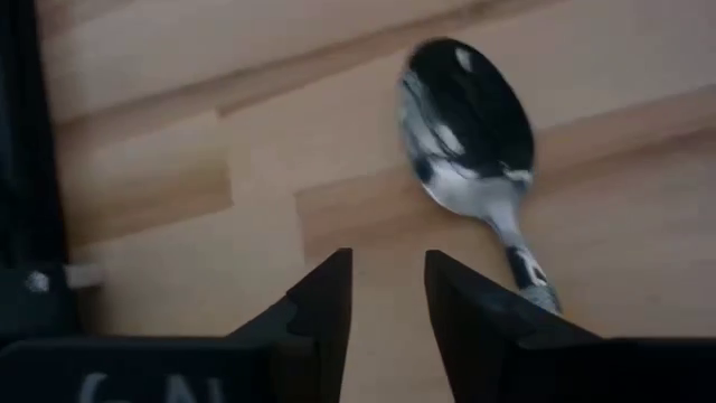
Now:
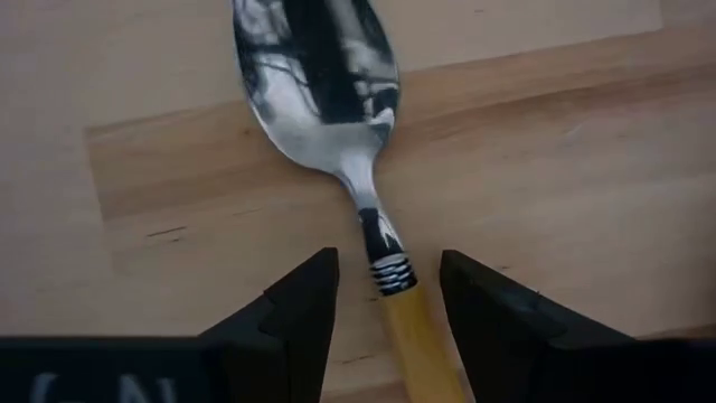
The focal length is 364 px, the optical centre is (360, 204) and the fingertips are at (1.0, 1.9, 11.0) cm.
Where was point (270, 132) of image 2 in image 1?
[428, 189]
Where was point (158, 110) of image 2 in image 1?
[343, 176]
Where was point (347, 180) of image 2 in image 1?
[493, 223]
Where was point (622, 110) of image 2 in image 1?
out of view
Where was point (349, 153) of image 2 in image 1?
[495, 202]
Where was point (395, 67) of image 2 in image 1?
[531, 128]
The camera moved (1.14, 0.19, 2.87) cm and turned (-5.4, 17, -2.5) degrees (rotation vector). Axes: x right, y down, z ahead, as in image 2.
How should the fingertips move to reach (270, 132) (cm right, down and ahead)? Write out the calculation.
Match in image 1: (428, 189)
Lens distortion: small
With the camera's turn undone = (428, 189) rotated by (5.4, -17, 2.5) degrees = (320, 155)
Parallax in x = 320 - 270 = 50 px
Pixels from centre = 320 - 360 = -40 px
Depth = (focal length * move right - pixels from centre * move ahead) / parallax = (364 * 1.14 - (-40) * 2.87) / 50 = (414.96 - (-114.8)) / 50 = 529.76 / 50 = 10.6 cm
Right of the camera = (x - centre x) * depth / focal length = (270 - 360) * 10.6 / 364 = -2.6 cm
Down from the camera = (y - centre y) * depth / focal length = (132 - 204) * 10.6 / 364 = -2.1 cm
Offset = (right, down, depth) - fingertips = (-2.6, -2.1, 10.6) - (1.0, 1.9, 11.0) = (-3.6, -4.0, -0.4) cm
Between the fingers? no
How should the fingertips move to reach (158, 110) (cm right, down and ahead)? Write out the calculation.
Match in image 1: (343, 176)
Lens distortion: small
With the camera's turn undone = (343, 176) rotated by (5.4, -17, 2.5) degrees = (231, 135)
Parallax in x = 231 - 158 = 73 px
Pixels from centre = 231 - 360 = -129 px
Depth = (focal length * move right - pixels from centre * move ahead) / parallax = (364 * 1.14 - (-129) * 2.87) / 73 = (414.96 - (-370.23)) / 73 = 785.19 / 73 = 10.8 cm
Right of the camera = (x - centre x) * depth / focal length = (158 - 360) * 10.8 / 364 = -6.0 cm
Down from the camera = (y - centre y) * depth / focal length = (110 - 204) * 10.8 / 364 = -2.8 cm
Offset = (right, down, depth) - fingertips = (-6.0, -2.8, 10.8) - (1.0, 1.9, 11.0) = (-7.0, -4.7, -0.2) cm
Between the fingers? no
